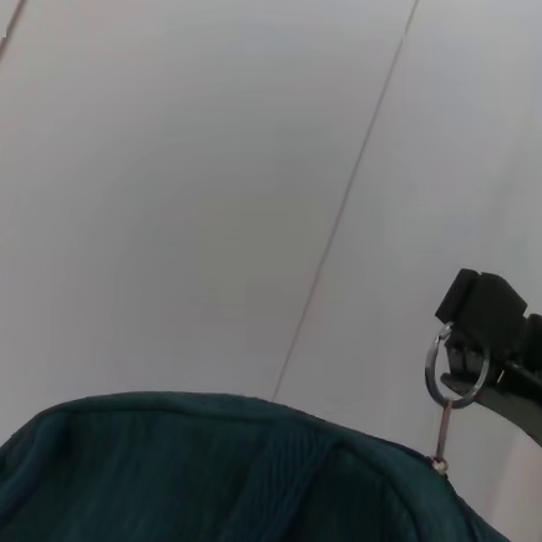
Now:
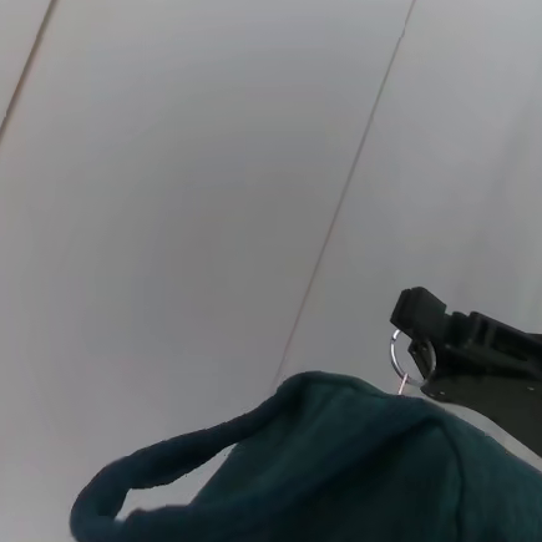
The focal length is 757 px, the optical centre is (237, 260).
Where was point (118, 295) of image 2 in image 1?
[80, 350]
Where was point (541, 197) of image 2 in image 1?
[530, 245]
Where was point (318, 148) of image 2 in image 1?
[303, 189]
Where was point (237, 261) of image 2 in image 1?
[215, 310]
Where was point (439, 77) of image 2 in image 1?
[428, 118]
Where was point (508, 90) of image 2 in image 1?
[498, 133]
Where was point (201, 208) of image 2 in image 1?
[175, 252]
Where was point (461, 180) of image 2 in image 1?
[451, 225]
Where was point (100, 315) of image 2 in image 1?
[58, 373]
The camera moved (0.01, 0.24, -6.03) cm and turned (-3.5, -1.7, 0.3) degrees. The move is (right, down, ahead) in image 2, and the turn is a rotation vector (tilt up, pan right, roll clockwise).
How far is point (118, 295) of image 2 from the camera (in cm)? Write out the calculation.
In image 1: (80, 350)
Lens distortion: small
With the camera's turn undone = (80, 350) rotated by (3.5, 1.7, -0.3) degrees = (104, 304)
Parallax in x = 104 - 118 = -14 px
Pixels from centre = 104 - 237 = -133 px
Depth = (focal length × move right - pixels from centre × move ahead) / parallax = (757 × 0.01 - (-133) × (-6.03)) / (-14) = (7.57 - 801.99) / (-14) = -794.42 / (-14) = 56.7 cm
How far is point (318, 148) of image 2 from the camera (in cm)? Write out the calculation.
In image 1: (303, 189)
Lens distortion: small
With the camera's turn undone = (303, 189) rotated by (3.5, 1.7, -0.3) degrees = (326, 141)
Parallax in x = 326 - 318 = 8 px, too small to triangulate
Estimated depth ≈ 71.1 cm
